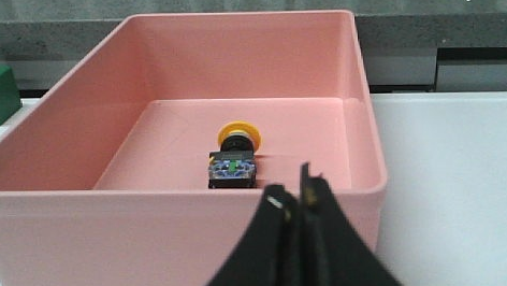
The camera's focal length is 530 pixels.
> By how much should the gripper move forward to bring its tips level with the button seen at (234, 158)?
28.5 cm
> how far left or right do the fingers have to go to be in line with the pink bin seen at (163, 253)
Left 7.5 cm
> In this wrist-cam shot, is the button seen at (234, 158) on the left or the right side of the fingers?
Left
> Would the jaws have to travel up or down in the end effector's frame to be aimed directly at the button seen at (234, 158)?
Down
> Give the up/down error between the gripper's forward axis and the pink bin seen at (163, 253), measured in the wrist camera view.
Down 12.8 cm
